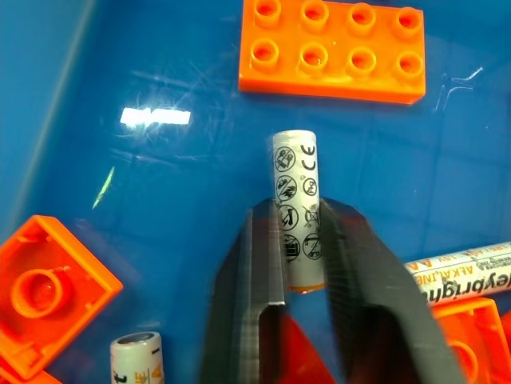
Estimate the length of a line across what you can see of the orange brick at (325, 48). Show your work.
Real size ≈ 6.3 cm
Edge pixels: (241, 42), (424, 56)
Apparent size = √((424 − 241)² + (56 − 42)²) = 184 px
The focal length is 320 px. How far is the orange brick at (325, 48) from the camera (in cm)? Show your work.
Distance from the camera = focal length × real size ÷ apparent size = 320 × 6.3 ÷ 184 = 11.0 cm
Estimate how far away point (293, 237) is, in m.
0.092
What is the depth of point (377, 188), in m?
0.114
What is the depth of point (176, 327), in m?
0.102
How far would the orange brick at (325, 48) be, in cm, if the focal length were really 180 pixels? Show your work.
Distance from the camera = focal length × real size ÷ apparent size = 180 × 6.3 ÷ 184 = 6.2 cm
